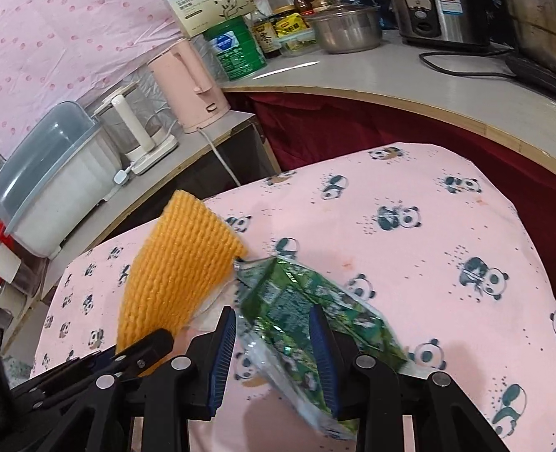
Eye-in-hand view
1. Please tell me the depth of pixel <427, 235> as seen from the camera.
16.5 cm, roughly.
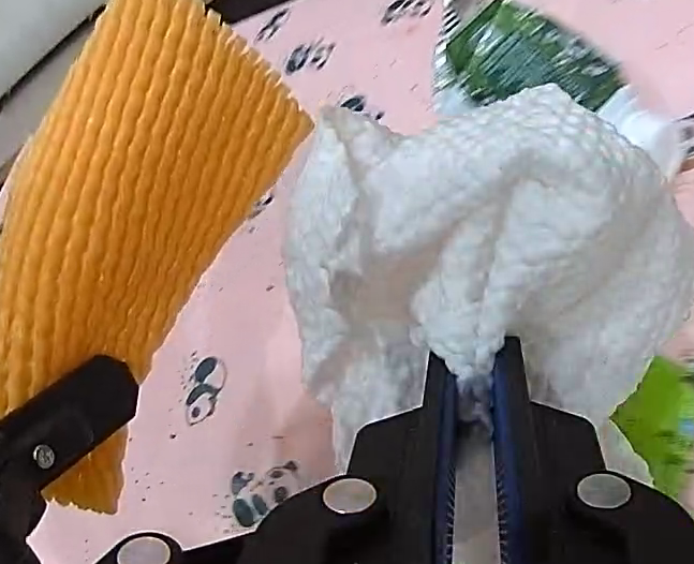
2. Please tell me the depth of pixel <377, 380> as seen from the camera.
12.7 cm, roughly.
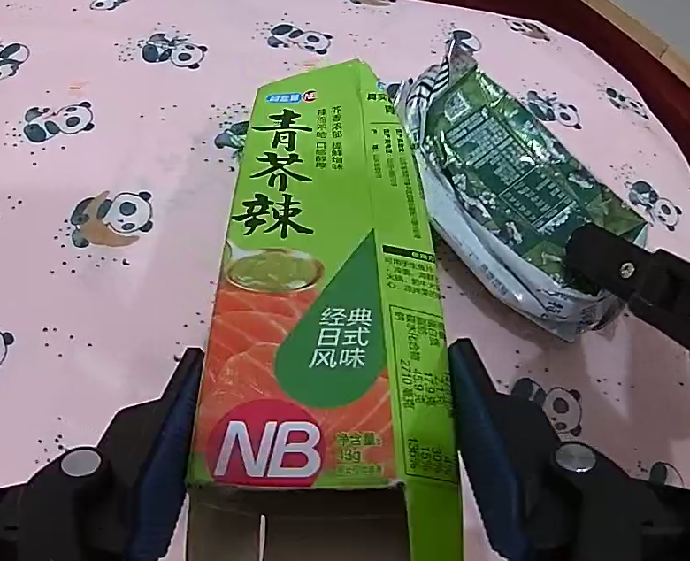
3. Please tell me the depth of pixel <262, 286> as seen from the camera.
12.2 cm, roughly.
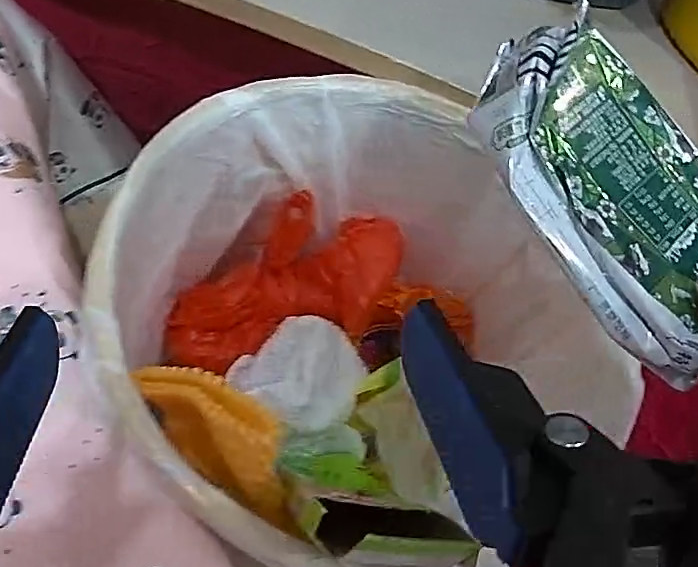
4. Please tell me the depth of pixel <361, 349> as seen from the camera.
36.2 cm, roughly.
